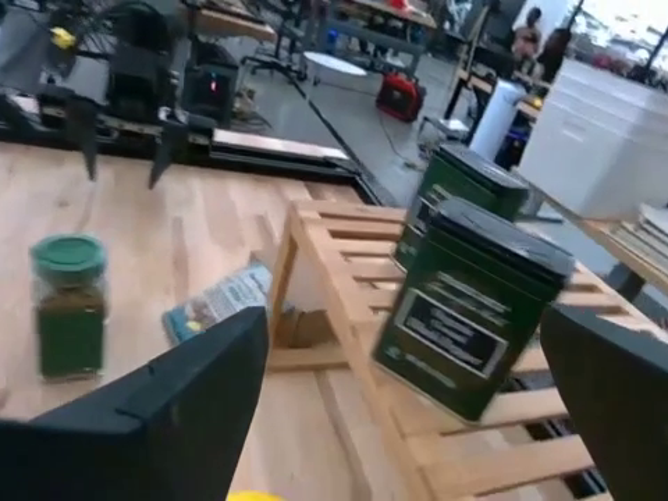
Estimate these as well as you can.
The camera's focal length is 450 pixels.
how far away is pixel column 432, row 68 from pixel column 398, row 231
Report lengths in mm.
4413 mm.
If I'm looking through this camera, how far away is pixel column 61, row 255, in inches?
12.8 in.
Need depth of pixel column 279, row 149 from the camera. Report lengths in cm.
87.0 cm.
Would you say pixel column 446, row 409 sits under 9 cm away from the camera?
No.
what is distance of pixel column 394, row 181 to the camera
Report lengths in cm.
284.3 cm.
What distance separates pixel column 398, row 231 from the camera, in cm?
34.8 cm.
